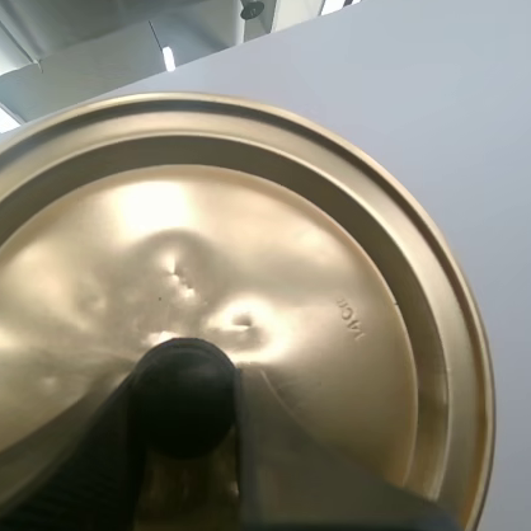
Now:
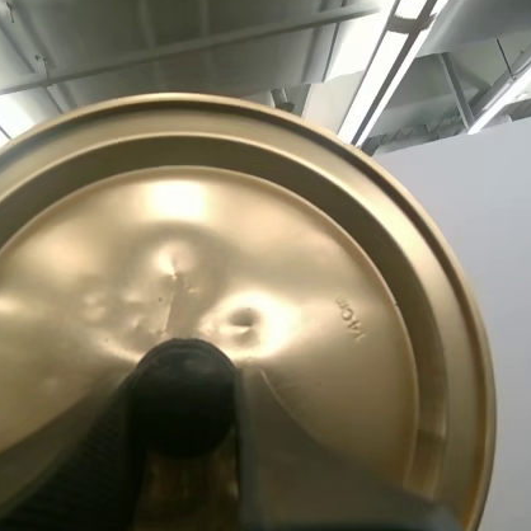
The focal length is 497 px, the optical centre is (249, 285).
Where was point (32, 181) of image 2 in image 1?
moved
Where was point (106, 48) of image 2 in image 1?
out of view
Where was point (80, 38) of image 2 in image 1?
out of view
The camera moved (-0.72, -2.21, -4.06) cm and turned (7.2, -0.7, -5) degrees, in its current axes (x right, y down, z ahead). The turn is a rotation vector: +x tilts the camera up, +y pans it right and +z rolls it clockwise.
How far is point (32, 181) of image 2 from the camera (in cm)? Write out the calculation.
Match in image 1: it moved, so can't triangulate
Depth by eye ≈ 14.6 cm
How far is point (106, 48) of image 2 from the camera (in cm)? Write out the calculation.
Match in image 1: out of view, so can't triangulate
Depth by eye ≈ 104.5 cm
